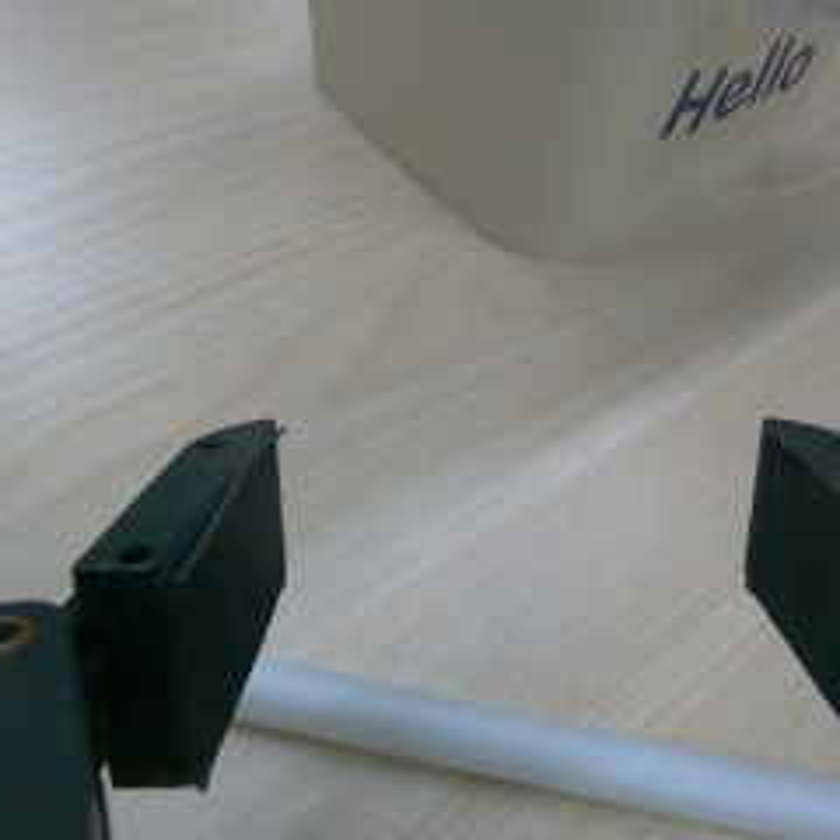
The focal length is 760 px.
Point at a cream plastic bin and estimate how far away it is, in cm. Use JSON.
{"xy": [589, 117], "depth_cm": 19.6}
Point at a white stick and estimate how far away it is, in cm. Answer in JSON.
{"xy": [316, 705], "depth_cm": 14.2}
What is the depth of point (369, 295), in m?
0.22
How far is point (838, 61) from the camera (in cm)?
34.7
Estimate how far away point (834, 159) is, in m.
0.29
